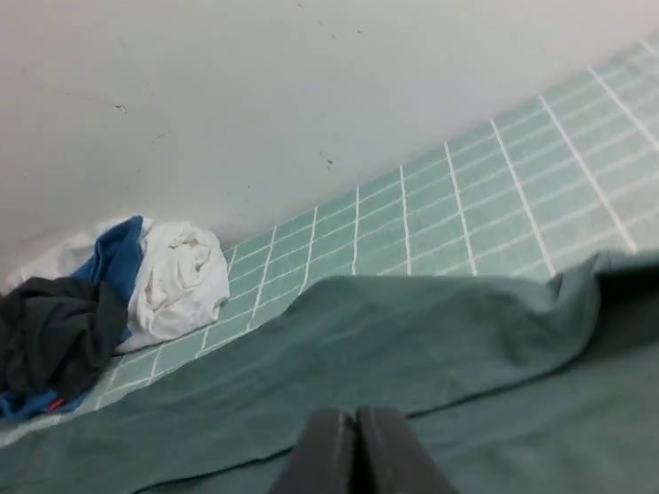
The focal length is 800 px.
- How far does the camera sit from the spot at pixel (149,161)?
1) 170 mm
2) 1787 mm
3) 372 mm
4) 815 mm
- 4
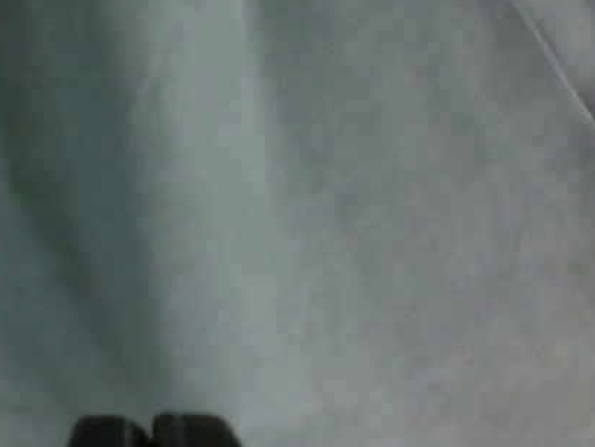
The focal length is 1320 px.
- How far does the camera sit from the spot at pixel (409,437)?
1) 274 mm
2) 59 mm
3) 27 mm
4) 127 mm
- 1
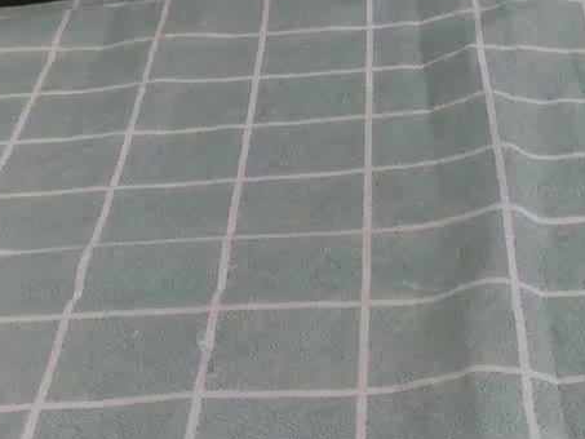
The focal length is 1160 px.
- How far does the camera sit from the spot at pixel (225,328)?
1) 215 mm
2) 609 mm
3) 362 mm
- 3
